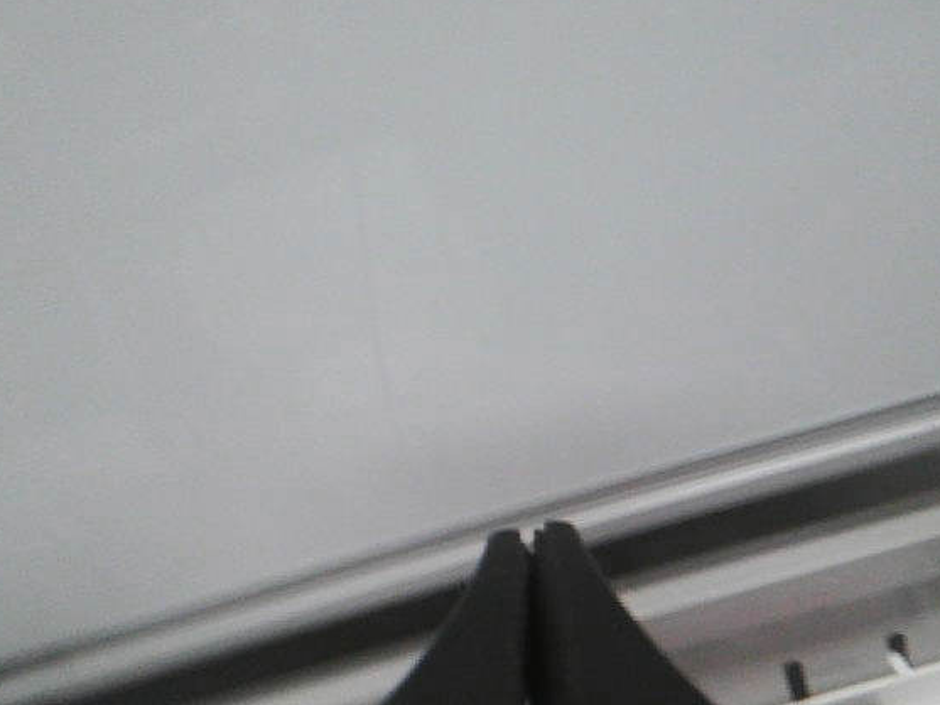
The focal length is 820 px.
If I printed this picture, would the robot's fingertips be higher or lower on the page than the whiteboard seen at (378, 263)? lower
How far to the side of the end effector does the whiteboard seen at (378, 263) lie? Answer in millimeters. 43 mm to the left
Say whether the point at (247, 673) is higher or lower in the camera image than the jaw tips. lower
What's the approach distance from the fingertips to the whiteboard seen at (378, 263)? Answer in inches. 5.1 in
